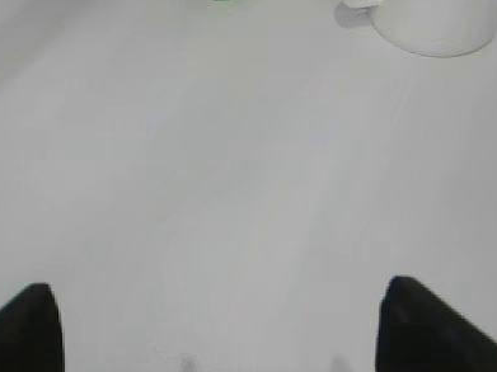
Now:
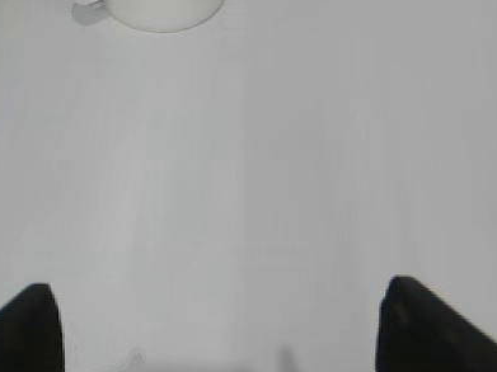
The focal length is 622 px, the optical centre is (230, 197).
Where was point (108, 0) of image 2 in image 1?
[374, 9]
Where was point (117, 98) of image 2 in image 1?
[351, 105]
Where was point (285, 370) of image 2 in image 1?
out of view
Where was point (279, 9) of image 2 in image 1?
out of view
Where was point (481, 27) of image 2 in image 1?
out of view
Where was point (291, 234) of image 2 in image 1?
[486, 302]
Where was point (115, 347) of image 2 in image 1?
[271, 340]
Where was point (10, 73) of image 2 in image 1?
[261, 52]
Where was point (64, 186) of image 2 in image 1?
[274, 171]
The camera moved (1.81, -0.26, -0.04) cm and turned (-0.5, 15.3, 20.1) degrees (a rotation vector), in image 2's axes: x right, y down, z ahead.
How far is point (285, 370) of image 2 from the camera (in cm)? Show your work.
Same point in image 1: out of view, so can't triangulate
Depth by eye ≈ 29.3 cm
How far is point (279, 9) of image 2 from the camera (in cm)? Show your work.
Same point in image 1: out of view, so can't triangulate
Depth by eye ≈ 43.7 cm
